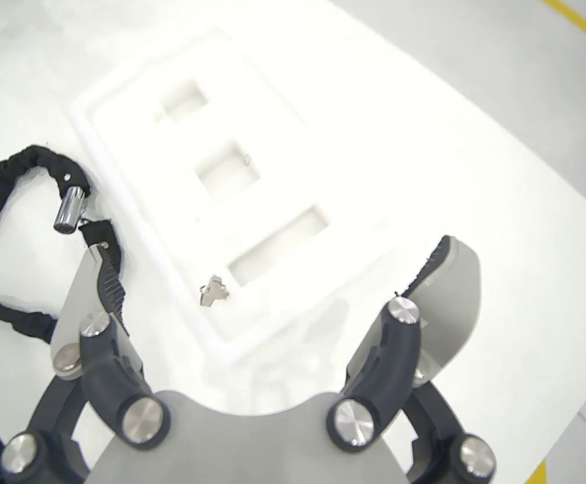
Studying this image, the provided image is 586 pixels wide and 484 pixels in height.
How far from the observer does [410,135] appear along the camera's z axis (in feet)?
1.002

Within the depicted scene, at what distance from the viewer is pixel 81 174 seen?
0.265 metres

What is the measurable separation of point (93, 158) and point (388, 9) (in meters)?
0.392

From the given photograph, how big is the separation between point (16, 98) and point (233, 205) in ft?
1.066

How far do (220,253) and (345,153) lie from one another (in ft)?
0.491

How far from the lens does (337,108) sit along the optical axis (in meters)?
0.306

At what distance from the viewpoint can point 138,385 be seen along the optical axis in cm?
6.6

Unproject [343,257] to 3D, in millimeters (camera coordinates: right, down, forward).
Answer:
(41, 14, 248)

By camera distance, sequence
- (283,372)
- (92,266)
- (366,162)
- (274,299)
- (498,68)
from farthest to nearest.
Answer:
(498,68) → (366,162) → (283,372) → (274,299) → (92,266)

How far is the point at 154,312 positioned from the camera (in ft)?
0.869

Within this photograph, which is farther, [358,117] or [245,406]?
[358,117]

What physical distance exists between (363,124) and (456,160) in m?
0.105

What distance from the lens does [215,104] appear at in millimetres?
268

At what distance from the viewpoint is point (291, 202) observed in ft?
0.839

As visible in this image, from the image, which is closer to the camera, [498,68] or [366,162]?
[366,162]

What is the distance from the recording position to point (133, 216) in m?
0.260

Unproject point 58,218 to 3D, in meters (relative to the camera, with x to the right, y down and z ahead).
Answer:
(-0.215, -0.020, 0.226)
